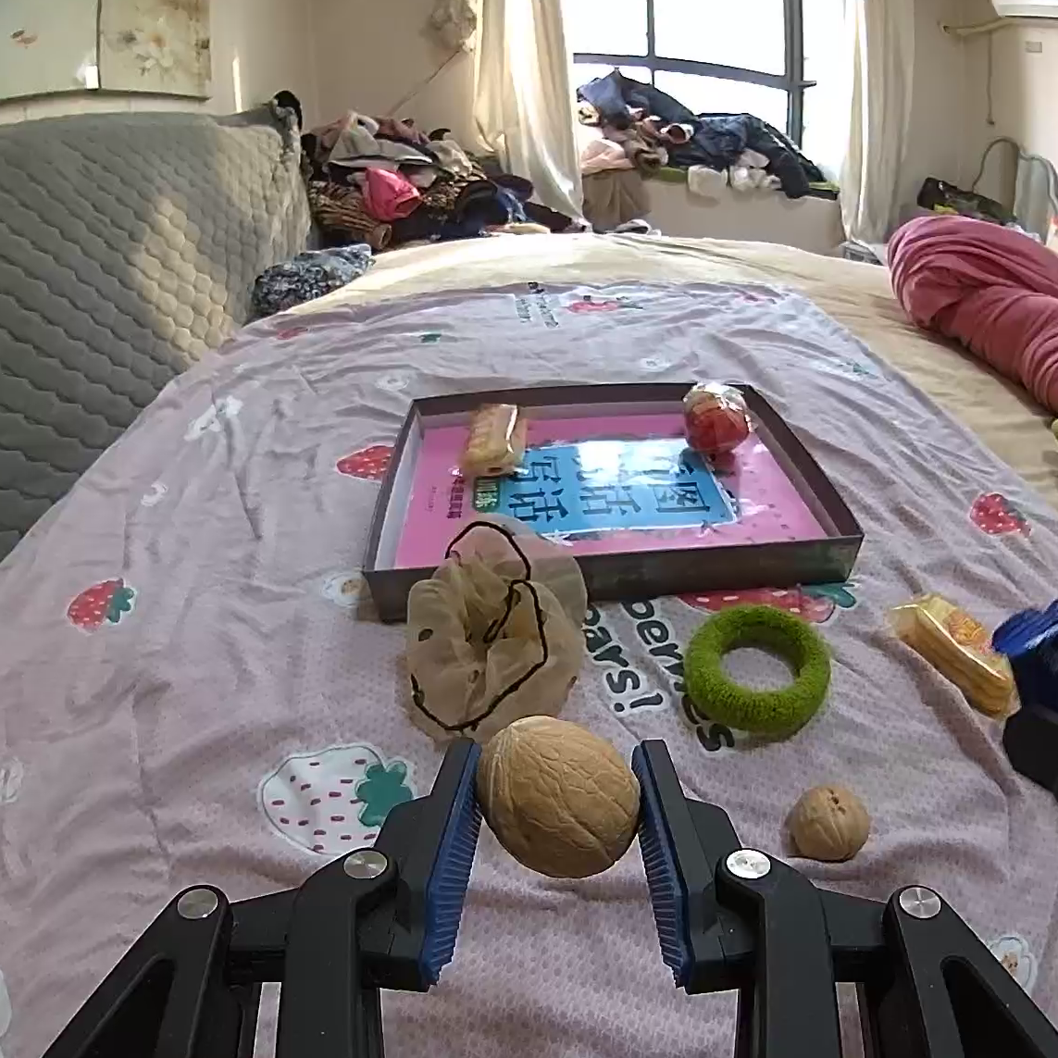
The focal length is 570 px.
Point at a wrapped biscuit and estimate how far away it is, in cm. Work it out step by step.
Location: (494, 432)
Edge pixels: (467, 440), (525, 445)
Size in the image = √((525 - 467)² + (445 - 440)²) = 58 px
Physical size ≈ 4.5 cm
Distance = focal length × physical size / size in the image = 570 × 4.5 / 58 = 44.2 cm
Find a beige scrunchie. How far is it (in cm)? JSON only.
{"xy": [494, 636], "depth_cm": 27.7}
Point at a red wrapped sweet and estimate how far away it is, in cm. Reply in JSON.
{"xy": [718, 418], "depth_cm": 40.2}
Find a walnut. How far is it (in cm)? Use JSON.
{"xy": [556, 795], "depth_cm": 9.8}
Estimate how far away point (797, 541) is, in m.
0.315
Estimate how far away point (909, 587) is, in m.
0.322
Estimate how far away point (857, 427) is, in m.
0.476
